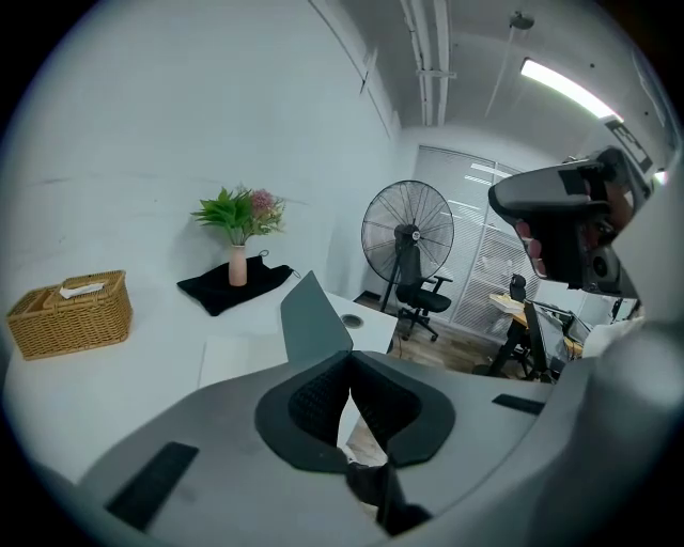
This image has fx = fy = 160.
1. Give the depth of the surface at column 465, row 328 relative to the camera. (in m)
1.874m.
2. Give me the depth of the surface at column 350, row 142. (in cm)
The surface at column 350, row 142 sits about 92.6cm away.
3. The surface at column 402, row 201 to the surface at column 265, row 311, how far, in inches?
Straight line: 44.3in.
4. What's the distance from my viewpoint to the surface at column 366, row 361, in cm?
I'd say 8.7cm.
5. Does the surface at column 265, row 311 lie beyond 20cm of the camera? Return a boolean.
True
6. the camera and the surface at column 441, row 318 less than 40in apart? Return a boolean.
False
